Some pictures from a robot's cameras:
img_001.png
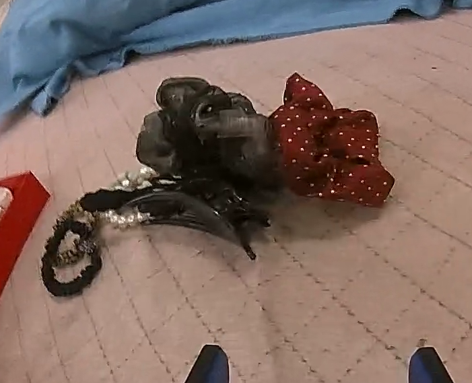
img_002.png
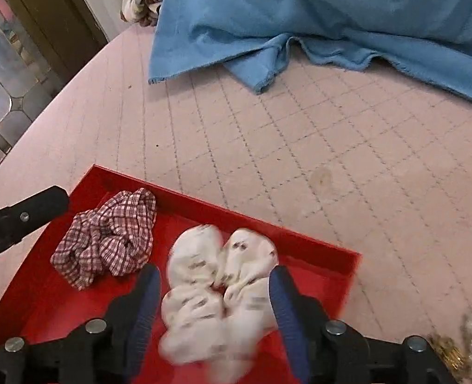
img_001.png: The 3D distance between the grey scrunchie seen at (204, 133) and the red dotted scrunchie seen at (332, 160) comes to 2.8 in.
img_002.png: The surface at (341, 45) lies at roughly 12.7 in from the camera.
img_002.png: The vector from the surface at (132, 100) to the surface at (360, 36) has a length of 12.5 in.
